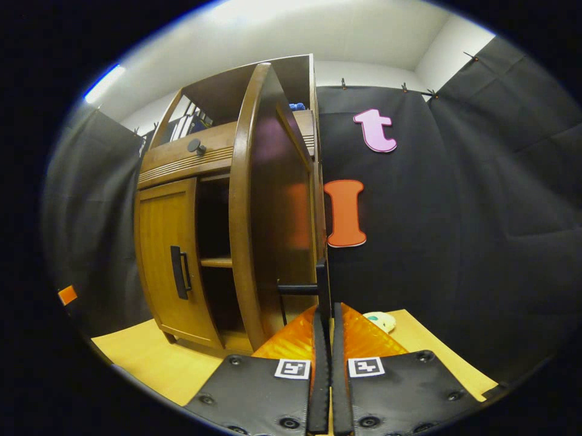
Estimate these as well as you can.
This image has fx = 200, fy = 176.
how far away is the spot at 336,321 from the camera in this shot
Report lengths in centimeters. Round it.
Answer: Approximately 10 centimeters
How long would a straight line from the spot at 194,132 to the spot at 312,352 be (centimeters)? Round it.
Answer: Approximately 79 centimeters
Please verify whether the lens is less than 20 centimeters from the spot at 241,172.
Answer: Yes
